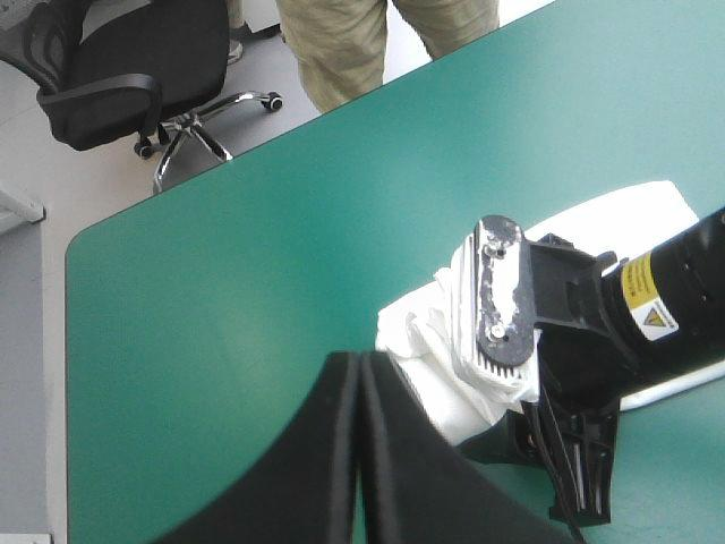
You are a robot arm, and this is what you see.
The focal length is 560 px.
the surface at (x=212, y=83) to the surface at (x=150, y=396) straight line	116.6 cm.
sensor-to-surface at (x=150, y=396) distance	57.3 cm.
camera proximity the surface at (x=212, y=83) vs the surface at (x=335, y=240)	The surface at (x=335, y=240).
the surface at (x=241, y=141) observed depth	207.0 cm.
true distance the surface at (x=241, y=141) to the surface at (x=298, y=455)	207.7 cm.
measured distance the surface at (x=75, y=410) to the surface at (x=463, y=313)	50.0 cm.
